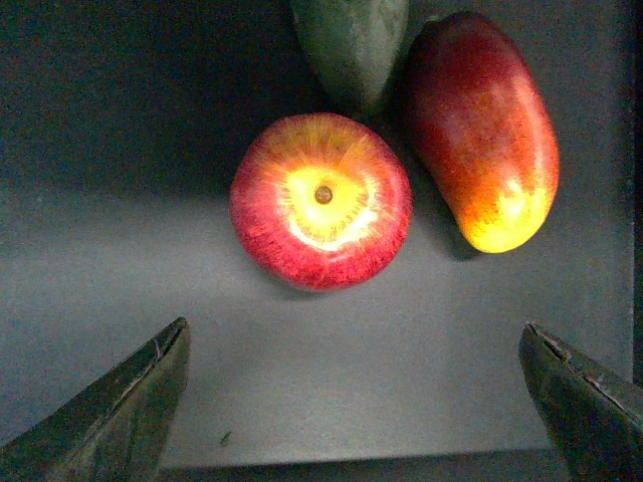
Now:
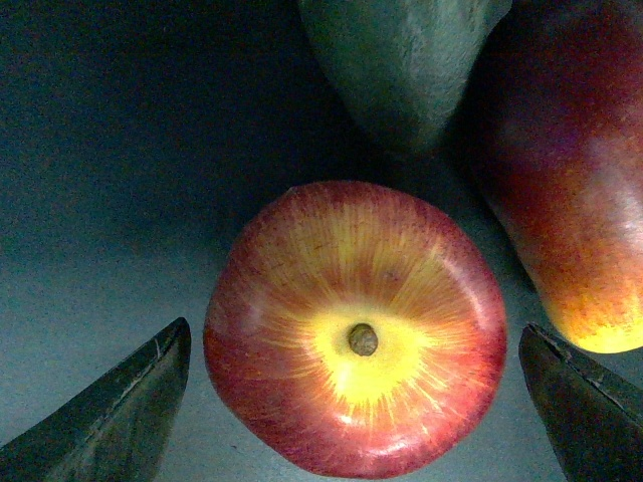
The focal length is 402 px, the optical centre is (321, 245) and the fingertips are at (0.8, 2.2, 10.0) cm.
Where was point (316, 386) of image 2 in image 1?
[296, 212]
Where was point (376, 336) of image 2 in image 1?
[331, 193]
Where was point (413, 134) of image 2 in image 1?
[362, 96]
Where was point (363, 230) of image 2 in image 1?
[323, 126]
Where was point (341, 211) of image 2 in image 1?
[311, 118]
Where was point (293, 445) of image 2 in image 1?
[281, 251]
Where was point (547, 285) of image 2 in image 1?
[453, 201]
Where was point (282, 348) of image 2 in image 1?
[276, 187]
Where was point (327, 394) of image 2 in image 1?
[302, 218]
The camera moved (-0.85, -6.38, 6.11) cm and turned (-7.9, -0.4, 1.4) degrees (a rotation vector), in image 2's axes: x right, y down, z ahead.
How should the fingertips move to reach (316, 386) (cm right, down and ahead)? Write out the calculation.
In image 1: (296, 212)
Lens distortion: small
Without the rotation = (296, 212) rotated by (7.9, 0.4, -1.4) degrees = (297, 156)
Disparity in y = 156 - 386 = -230 px
Pixels from centre = 156 - 245 = -89 px
Depth = (focal length · move down - pixels from centre · move ahead) / disparity = (402 · (-6.38) - (-89) · 6.11) / (-230) = (-2564.76 - (-543.79)) / (-230) = -2020.97 / (-230) = 8.8 cm
Right of the camera = (x - centre x) · depth / focal length = (316 - 321) · 8.8 / 402 = -0.1 cm
Down from the camera = (y - centre y) · depth / focal length = (386 - 245) · 8.8 / 402 = 3.1 cm
Offset = (right, down, depth) - fingertips = (-0.1, 3.1, 8.8) - (0.8, 2.2, 10.0) = (-0.9, 0.9, -1.2) cm
Would closing now pinch that exact spot? yes
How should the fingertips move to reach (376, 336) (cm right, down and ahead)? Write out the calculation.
In image 1: (331, 193)
Lens distortion: small
Without the rotation = (331, 193) rotated by (7.9, 0.4, -1.4) degrees = (332, 135)
Disparity in y = 135 - 336 = -201 px
Pixels from centre = 135 - 245 = -110 px
Depth = (focal length · move down - pixels from centre · move ahead) / disparity = (402 · (-6.38) - (-110) · 6.11) / (-201) = (-2564.76 - (-672.1)) / (-201) = -1892.66 / (-201) = 9.4 cm
Right of the camera = (x - centre x) · depth / focal length = (376 - 321) · 9.4 / 402 = 1.3 cm
Down from the camera = (y - centre y) · depth / focal length = (336 - 245) · 9.4 / 402 = 2.1 cm
Offset = (right, down, depth) - fingertips = (1.3, 2.1, 9.4) - (0.8, 2.2, 10.0) = (0.5, -0.1, -0.6) cm
Would closing now pinch that exact spot? yes
